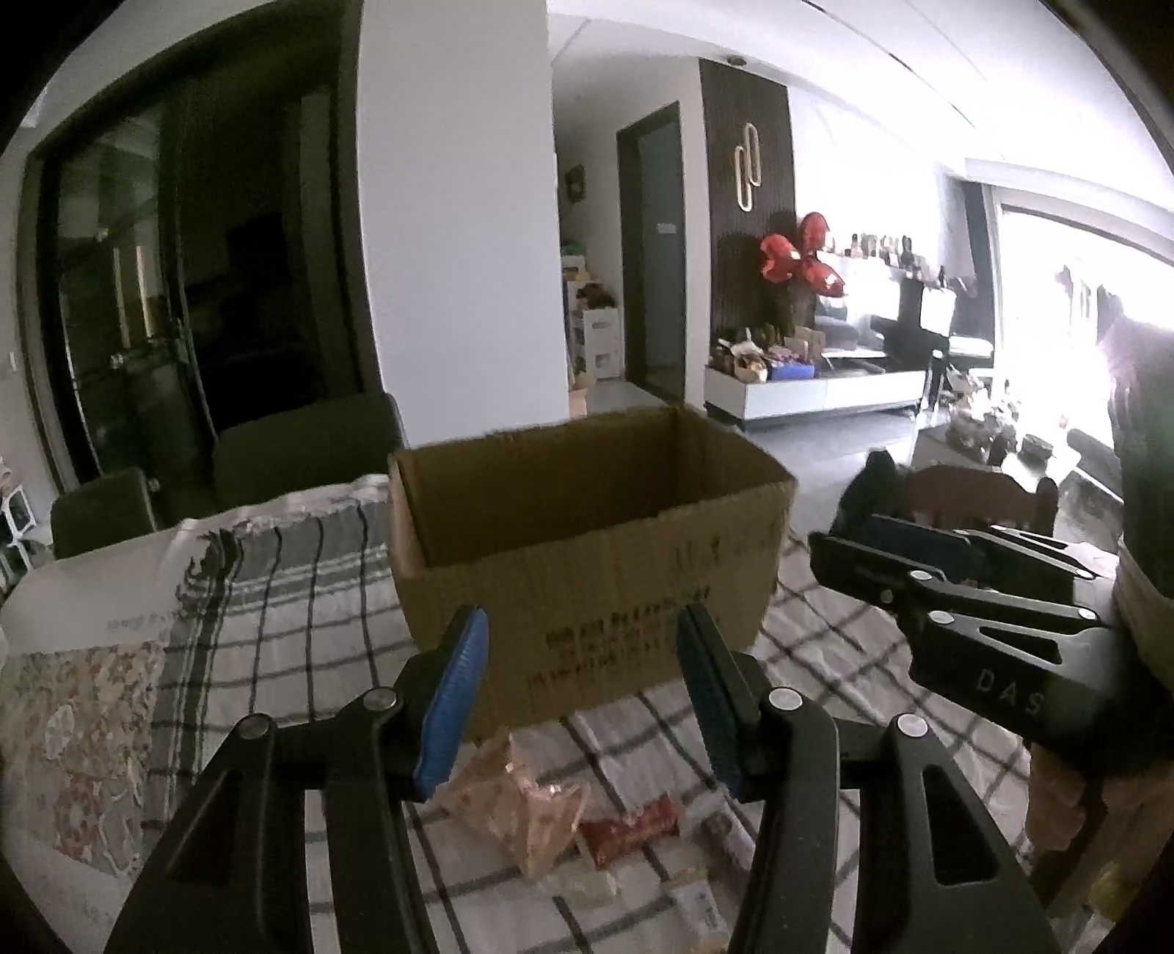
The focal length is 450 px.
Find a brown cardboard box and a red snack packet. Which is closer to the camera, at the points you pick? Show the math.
Brown cardboard box: pixel (629, 548), depth ≈ 21.9 cm
Red snack packet: pixel (609, 839), depth ≈ 19.1 cm
Compare the depths: 19.1 < 21.9
Answer: red snack packet
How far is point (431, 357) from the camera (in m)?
1.273
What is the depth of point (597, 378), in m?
3.601
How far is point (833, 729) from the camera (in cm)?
6.3
